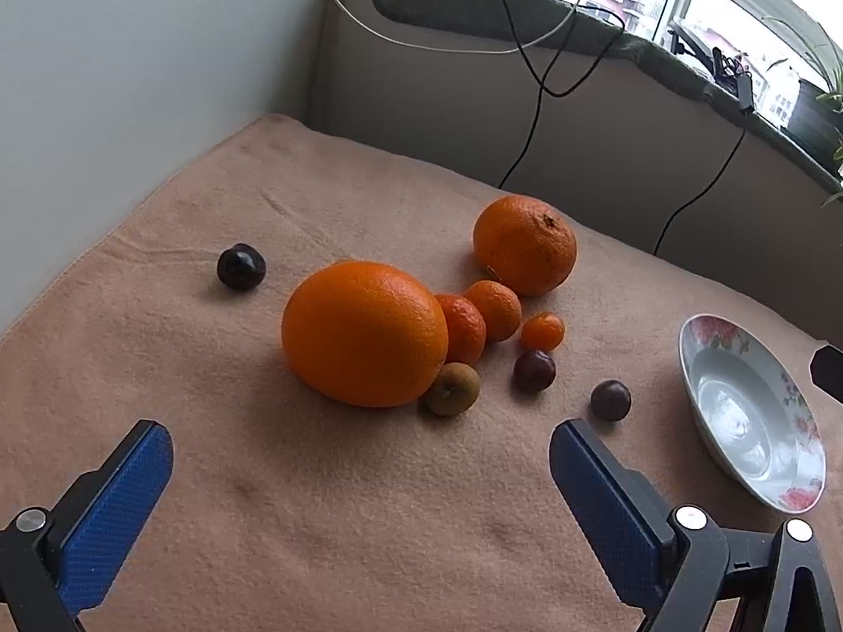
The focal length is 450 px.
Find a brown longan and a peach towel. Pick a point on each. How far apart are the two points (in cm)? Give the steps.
Brown longan: pixel (448, 389), depth ≈ 20.4 cm
Peach towel: pixel (299, 538), depth ≈ 15.3 cm
Gap across the image ≈ 8.2 cm
Depth gap = 20.4 − 15.3 = 5.1 cm
Total distance = √(gap across the image² + depth gap²) = √(8.2² + 5.1²) = 9.7 cm
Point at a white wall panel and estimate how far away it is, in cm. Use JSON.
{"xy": [43, 63], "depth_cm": 14.2}
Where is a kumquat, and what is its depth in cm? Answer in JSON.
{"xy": [541, 332], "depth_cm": 25.2}
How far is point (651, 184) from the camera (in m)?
0.471
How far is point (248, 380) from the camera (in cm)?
20.4
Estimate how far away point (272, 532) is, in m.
0.153
